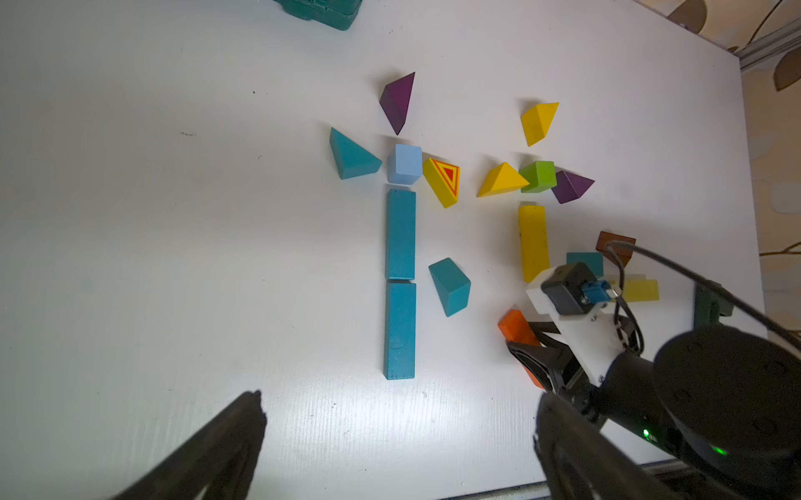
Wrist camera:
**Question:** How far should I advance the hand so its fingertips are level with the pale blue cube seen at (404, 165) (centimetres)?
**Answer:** 23.0 centimetres or so.

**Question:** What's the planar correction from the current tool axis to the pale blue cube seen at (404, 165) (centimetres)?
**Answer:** Move 0.5 centimetres to the right and 3.1 centimetres up.

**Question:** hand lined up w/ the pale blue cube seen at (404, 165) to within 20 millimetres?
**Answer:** No.

